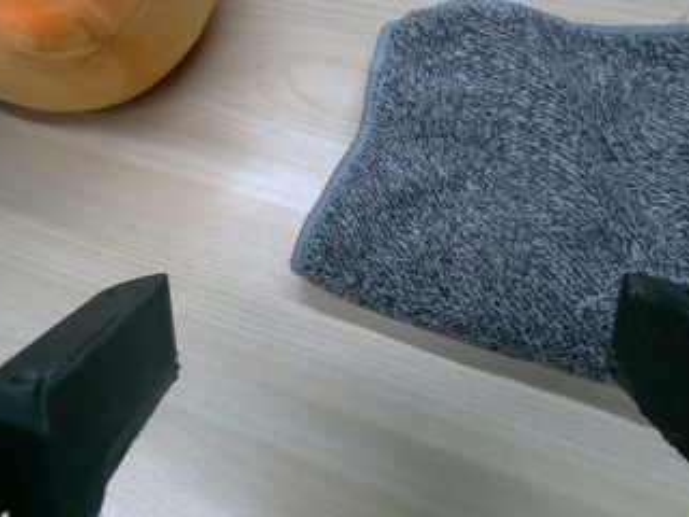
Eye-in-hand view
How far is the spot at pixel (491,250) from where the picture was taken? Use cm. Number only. 14.9
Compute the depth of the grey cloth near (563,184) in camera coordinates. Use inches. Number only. 5.9
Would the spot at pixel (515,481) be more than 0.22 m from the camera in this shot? No.
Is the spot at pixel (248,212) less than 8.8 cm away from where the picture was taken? No.
